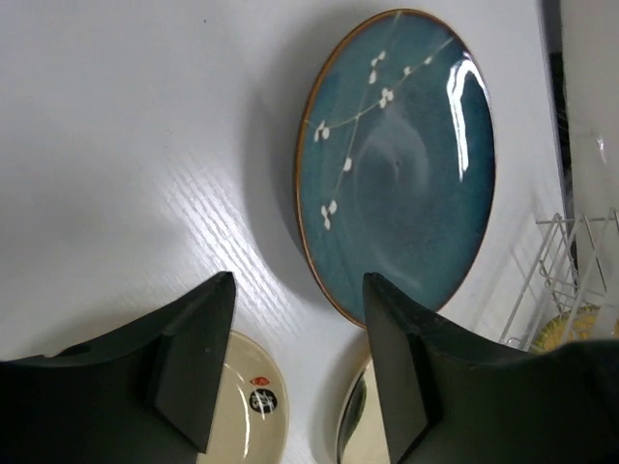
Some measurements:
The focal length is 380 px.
Q1. depth check: the point at (266, 46) vs the point at (118, 25), which is farther
Use a full sentence.
A1. Measured from the camera, the farther of the point at (266, 46) and the point at (118, 25) is the point at (266, 46).

Q2. Could you tell me how far apart the point at (266, 46) and the point at (252, 110) really are? Use a full sentence.
A2. The direct distance between the point at (266, 46) and the point at (252, 110) works out to 0.036 meters.

Q3. When you look at this picture and think about how far things are from the camera, which would you say is nearer, the point at (103, 86) or the point at (252, 110)? Use a full sentence.
A3. The point at (103, 86) and the point at (252, 110) differ in depth, and the closer of them is the point at (103, 86).

Q4. Now find how far the point at (213, 74) is from the point at (103, 86). Use a full sentence.
A4. The estimated distance from the point at (213, 74) to the point at (103, 86) is 0.052 meters.

Q5. How far is the point at (213, 74) from where the picture was taken? Use a full sentence.
A5. The range from the camera to the point at (213, 74) is 0.190 meters.

Q6. Estimate the camera's range to the point at (34, 216). Use a full sentence.
A6. The point at (34, 216) appears at a camera distance of 0.153 meters.

Q7. What distance is the point at (119, 147) from the camera at? Use a full sentence.
A7. The point at (119, 147) lies at roughly 0.168 meters from the camera.

